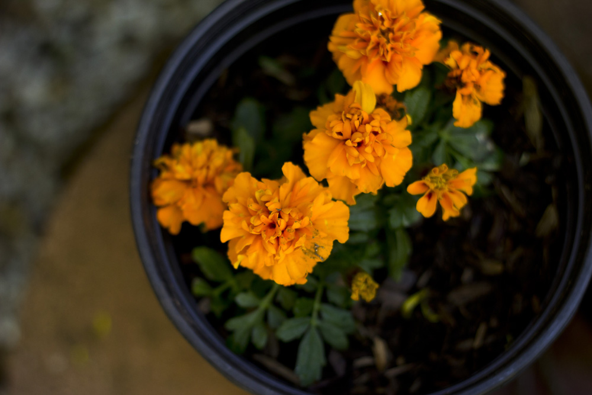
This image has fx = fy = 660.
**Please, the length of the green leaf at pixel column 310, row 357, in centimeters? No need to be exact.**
3 cm

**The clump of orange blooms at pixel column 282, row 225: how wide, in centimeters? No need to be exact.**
5 cm

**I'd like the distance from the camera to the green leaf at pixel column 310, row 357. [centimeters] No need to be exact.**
31 cm

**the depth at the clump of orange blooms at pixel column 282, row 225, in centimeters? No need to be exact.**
25 cm

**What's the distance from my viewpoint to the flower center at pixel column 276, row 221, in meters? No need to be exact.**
0.25 m

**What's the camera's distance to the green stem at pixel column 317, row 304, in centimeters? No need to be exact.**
31 cm

